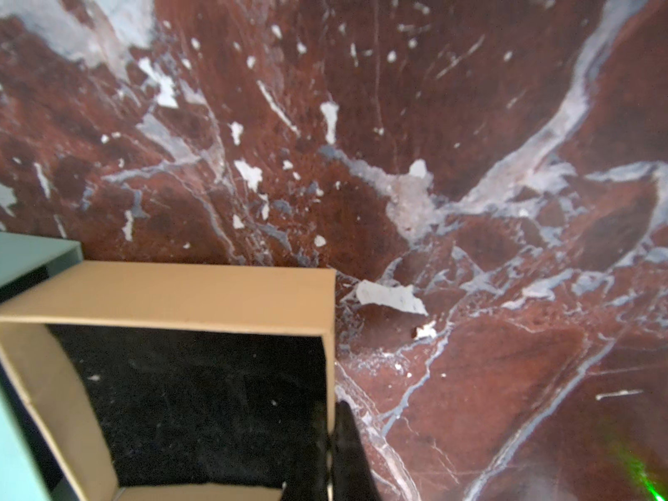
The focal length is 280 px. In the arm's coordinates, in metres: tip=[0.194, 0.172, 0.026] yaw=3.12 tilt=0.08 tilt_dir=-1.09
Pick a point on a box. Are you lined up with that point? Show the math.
Box: at (148, 298)
Going straight down, the gripper lands at: (331, 364)
Error right in the picture ~ -0.050 m
Error up in the picture ~ 0.042 m
Picture right, in the arm's axes = (cos(yaw), sin(yaw)) = (cos(3.12), sin(3.12)) = (-1.000, 0.022)
Picture up, in the arm's axes = (-sin(yaw), cos(yaw)) = (-0.022, -1.000)
Move = error right * picture right + error up * picture up = -0.050 * (-1.000, 0.022) + 0.042 * (-0.022, -1.000) = (0.049, -0.043) m
Goal = tip + move = (0.194, 0.172) + (0.049, -0.043) = (0.243, 0.129) m
Length of the move = sqrt(0.049**2 + (-0.043)**2) = 0.065 m
Lined up (within 0.02 m)? 0.065 >= 0.02, so no
